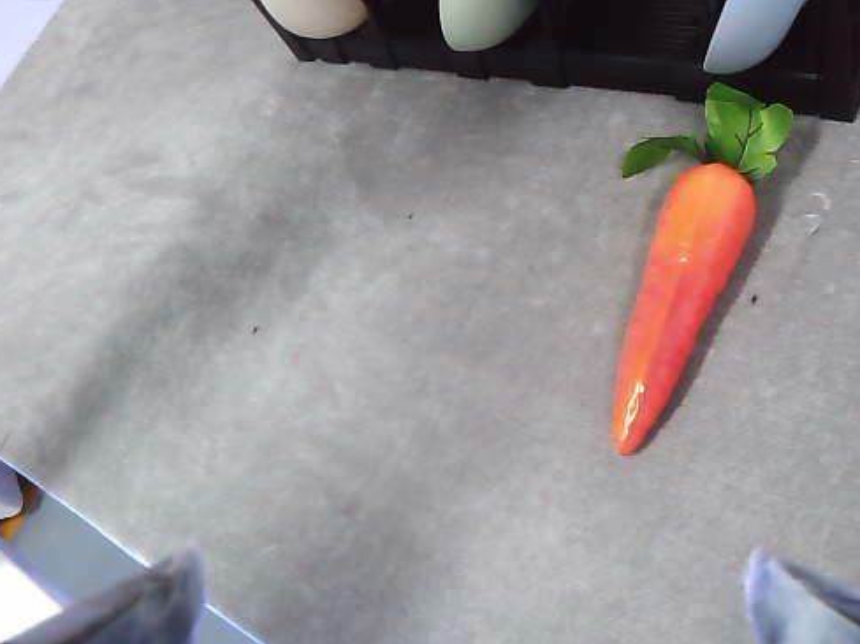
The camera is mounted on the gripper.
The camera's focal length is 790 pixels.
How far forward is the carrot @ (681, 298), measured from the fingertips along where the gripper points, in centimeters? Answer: 24.2 centimeters
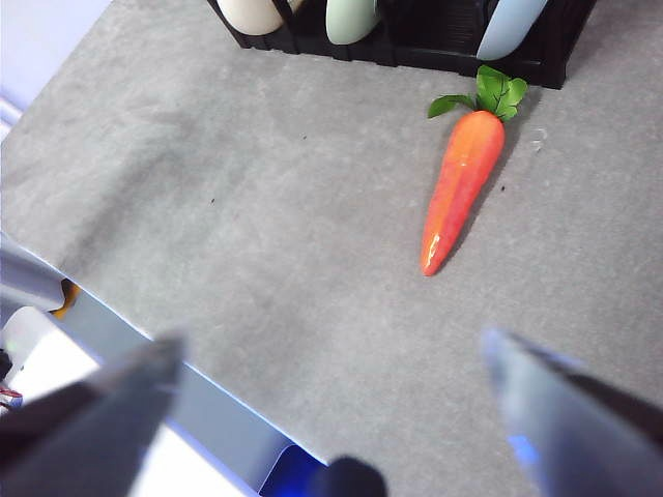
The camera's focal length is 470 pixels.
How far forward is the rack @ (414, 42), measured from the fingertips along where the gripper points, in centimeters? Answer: 39.8 centimeters
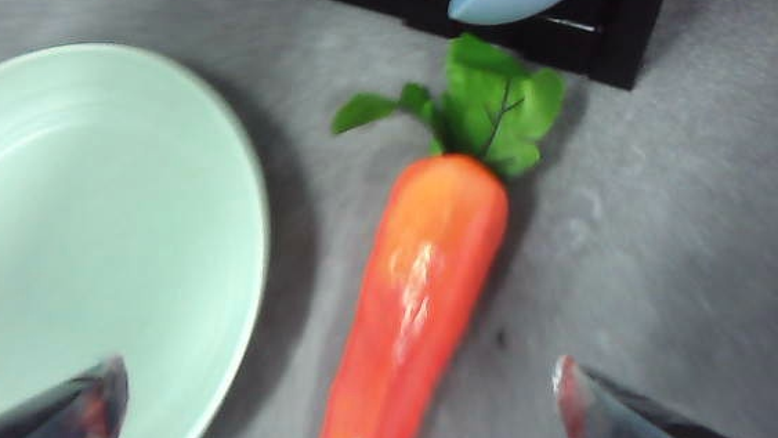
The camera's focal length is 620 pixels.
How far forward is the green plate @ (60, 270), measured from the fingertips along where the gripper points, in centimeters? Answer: 13.0 centimeters
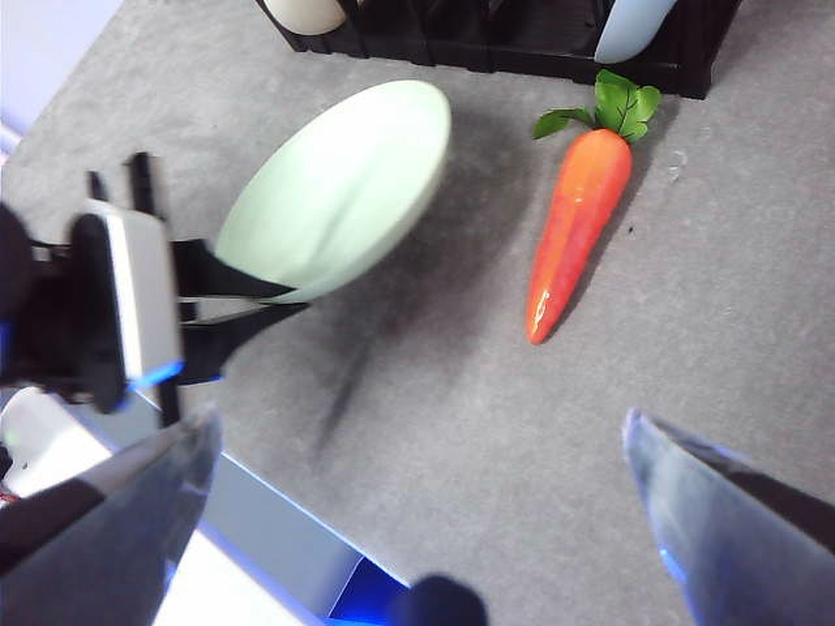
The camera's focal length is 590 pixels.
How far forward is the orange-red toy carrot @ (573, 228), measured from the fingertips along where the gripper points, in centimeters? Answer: 24.1 centimeters
